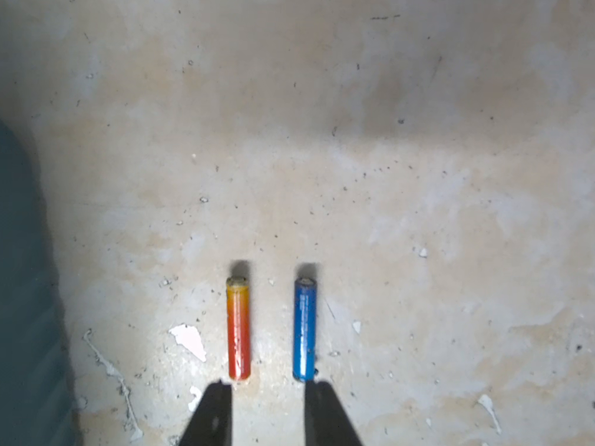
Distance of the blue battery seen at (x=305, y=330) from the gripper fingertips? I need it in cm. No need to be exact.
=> approximately 8cm
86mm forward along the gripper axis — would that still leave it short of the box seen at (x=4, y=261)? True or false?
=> false
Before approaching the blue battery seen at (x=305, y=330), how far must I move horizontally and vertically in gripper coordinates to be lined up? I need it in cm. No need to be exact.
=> right: 2cm, down: 4cm
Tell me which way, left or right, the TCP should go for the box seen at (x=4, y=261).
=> left
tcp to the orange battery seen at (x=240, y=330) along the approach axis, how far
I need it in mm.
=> approximately 66mm
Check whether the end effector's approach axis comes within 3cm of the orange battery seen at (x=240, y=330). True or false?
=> false
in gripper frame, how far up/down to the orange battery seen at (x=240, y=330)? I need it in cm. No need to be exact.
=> down: 4cm
